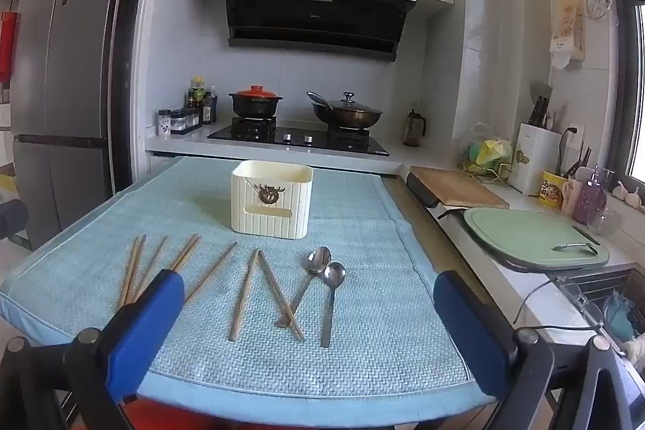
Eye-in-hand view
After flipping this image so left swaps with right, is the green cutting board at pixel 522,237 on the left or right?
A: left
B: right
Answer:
A
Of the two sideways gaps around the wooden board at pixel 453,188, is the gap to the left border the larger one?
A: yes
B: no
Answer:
A
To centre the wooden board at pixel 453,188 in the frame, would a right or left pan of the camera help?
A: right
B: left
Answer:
A
